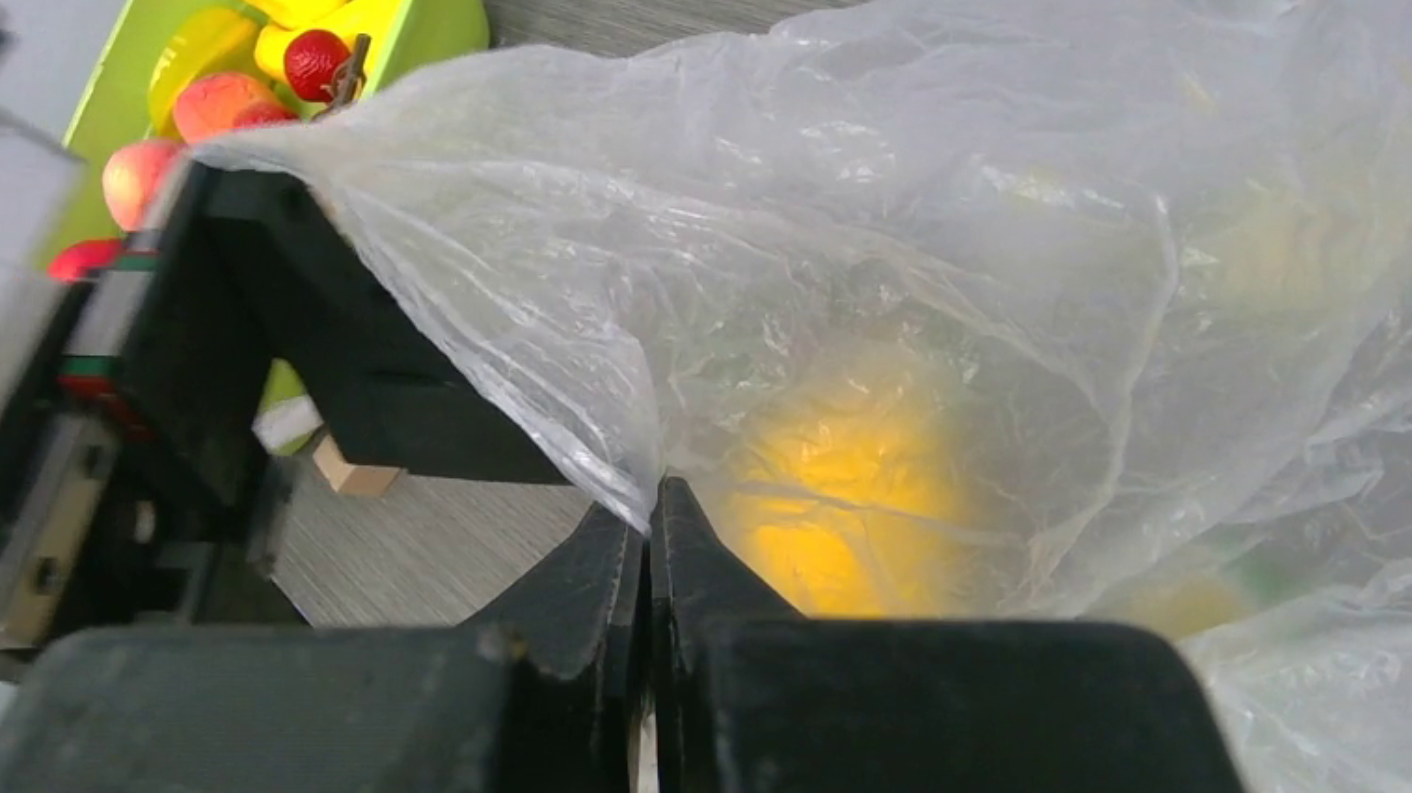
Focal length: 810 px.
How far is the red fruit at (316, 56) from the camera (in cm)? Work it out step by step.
True span ~ 3.8 cm
Edge pixels: (299, 96), (327, 31)
Span in pixels = sqrt((327 - 299)**2 + (96 - 31)**2) = 71 px
Depth = focal length * true span / span in pixels = 810 * 3.8 / 71 = 43.4 cm
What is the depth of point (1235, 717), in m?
0.234
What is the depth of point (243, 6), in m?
0.550
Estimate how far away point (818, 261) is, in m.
0.205
